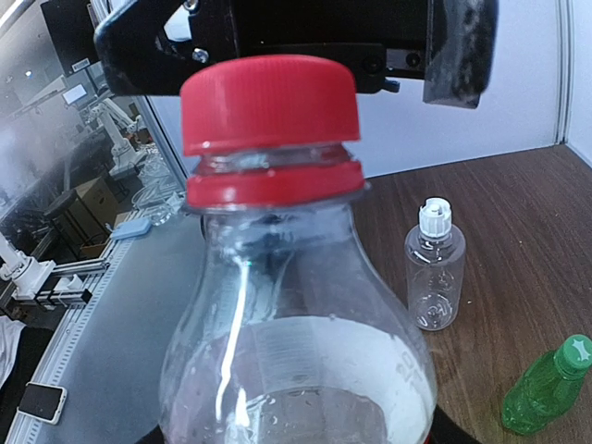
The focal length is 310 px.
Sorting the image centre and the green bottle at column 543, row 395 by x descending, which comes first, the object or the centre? the object
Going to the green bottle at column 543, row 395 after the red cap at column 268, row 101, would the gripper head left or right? right
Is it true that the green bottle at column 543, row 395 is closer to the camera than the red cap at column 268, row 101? no
